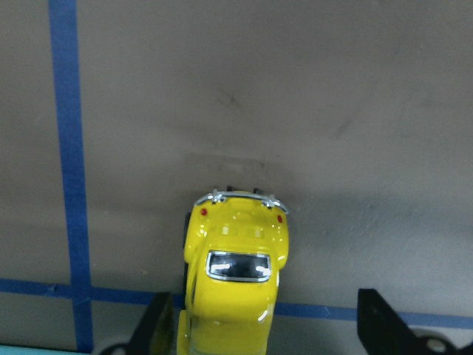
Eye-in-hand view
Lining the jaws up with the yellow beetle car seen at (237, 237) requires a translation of 1.2 cm left and 3.6 cm up.
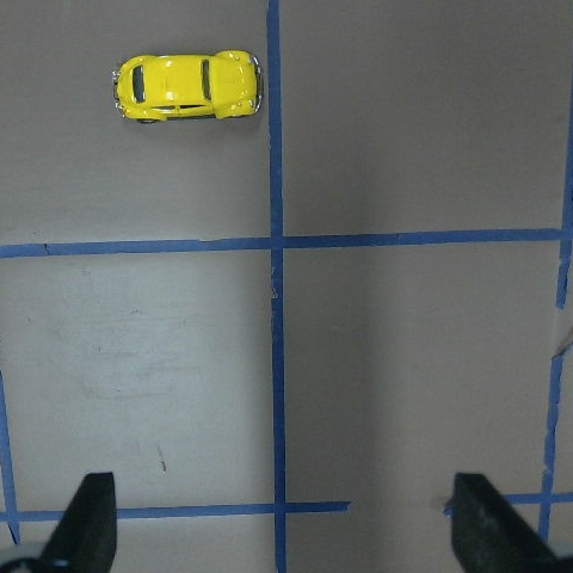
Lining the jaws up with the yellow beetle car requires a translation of 7.3 cm left and 17.8 cm up.
